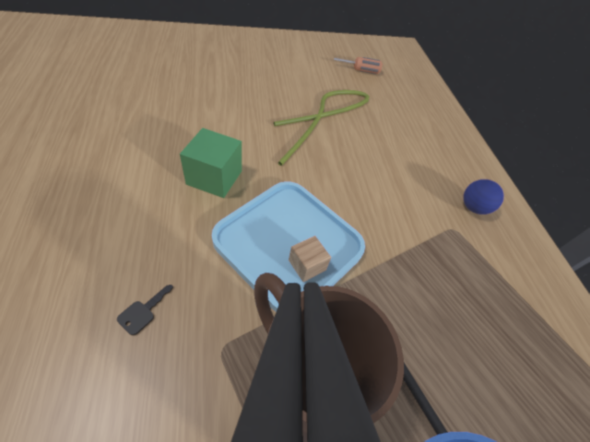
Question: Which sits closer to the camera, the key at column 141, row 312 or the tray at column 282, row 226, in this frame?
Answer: The key.

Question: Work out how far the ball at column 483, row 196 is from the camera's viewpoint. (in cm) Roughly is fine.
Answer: Roughly 36 cm.

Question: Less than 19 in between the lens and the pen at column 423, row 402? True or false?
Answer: True.

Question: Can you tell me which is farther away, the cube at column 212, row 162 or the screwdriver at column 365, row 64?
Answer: The screwdriver.

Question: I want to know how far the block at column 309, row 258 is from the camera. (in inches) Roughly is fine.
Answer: Roughly 11 in.

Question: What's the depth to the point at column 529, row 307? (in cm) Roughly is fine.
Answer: Roughly 32 cm.

